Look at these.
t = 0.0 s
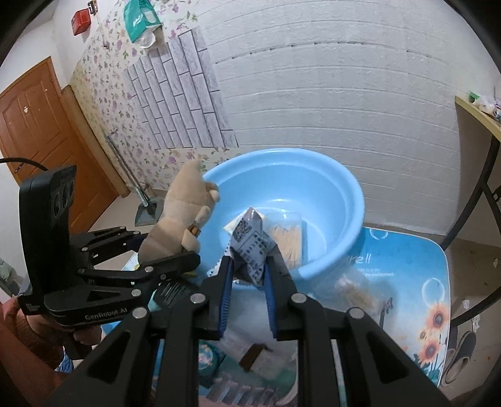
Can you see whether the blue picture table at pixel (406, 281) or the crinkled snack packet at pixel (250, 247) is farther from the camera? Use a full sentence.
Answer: When the blue picture table at pixel (406, 281) and the crinkled snack packet at pixel (250, 247) are compared by camera distance, the farther is the blue picture table.
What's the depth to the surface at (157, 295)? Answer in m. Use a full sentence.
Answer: Seen from the camera, the surface at (157, 295) lies at a depth of 0.247 metres.
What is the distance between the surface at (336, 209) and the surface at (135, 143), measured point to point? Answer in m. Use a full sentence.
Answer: A straight line from the surface at (336, 209) to the surface at (135, 143) would be 1.428 metres long.
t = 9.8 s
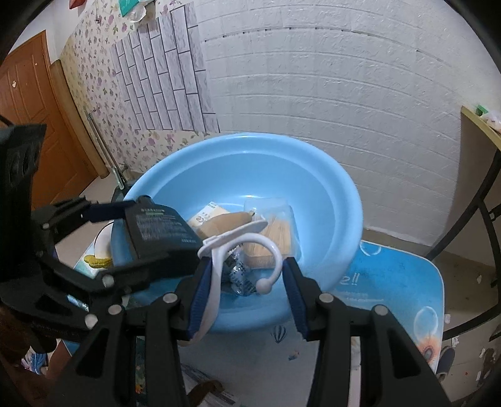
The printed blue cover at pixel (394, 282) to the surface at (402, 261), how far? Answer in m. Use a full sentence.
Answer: The segment joining the printed blue cover at pixel (394, 282) and the surface at (402, 261) has a length of 0.038 metres.
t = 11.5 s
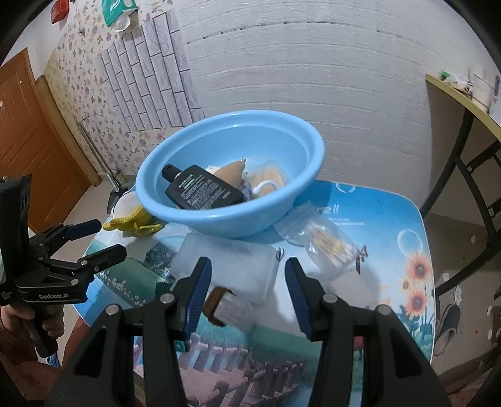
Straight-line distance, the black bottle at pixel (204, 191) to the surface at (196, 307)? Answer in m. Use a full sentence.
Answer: The segment joining the black bottle at pixel (204, 191) and the surface at (196, 307) has a length of 0.169 metres.
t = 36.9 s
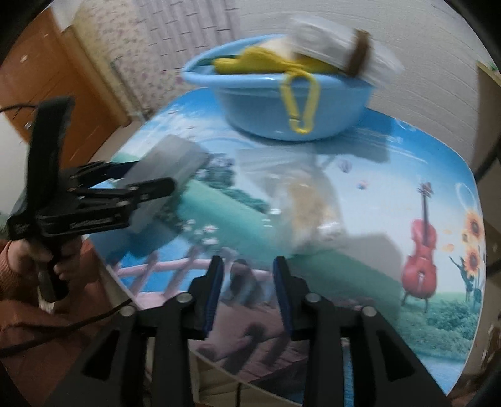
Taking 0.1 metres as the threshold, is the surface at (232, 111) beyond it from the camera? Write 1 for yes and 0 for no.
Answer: 1
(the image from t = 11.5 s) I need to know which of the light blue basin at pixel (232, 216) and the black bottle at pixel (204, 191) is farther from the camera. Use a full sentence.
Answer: Of the light blue basin at pixel (232, 216) and the black bottle at pixel (204, 191), the one sitting further away is the black bottle.
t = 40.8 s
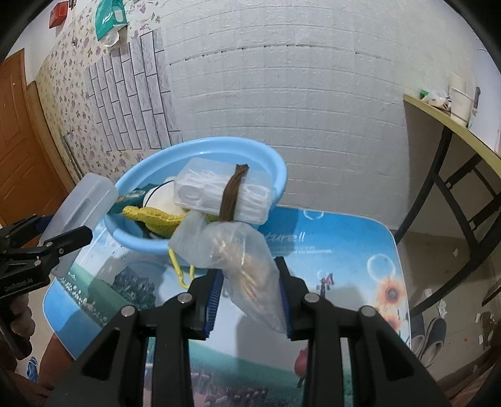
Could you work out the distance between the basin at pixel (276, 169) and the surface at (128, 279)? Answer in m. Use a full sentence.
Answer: The vector from the basin at pixel (276, 169) to the surface at (128, 279) has a length of 0.260 metres.
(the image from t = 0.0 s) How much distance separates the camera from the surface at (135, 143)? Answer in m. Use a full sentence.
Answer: The estimated depth of the surface at (135, 143) from the camera is 1.182 metres.
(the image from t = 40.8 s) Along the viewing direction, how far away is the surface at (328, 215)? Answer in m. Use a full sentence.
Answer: The estimated depth of the surface at (328, 215) from the camera is 0.295 metres.
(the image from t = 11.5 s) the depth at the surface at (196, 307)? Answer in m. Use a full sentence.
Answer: The scene depth at the surface at (196, 307) is 0.080 metres.
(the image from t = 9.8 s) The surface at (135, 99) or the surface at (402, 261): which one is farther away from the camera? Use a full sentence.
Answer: Between the surface at (135, 99) and the surface at (402, 261), the object deeper in the scene is the surface at (135, 99).
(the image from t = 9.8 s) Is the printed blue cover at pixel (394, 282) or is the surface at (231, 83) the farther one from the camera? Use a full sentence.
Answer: Looking at the printed blue cover at pixel (394, 282) and the surface at (231, 83), the one further back is the surface at (231, 83).
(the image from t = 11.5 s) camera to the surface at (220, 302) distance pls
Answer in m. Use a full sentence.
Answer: The estimated depth of the surface at (220, 302) from the camera is 0.143 metres.
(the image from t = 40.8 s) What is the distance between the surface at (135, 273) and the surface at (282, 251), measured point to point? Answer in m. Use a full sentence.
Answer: Measured in 3D, the distance from the surface at (135, 273) to the surface at (282, 251) is 0.216 metres.
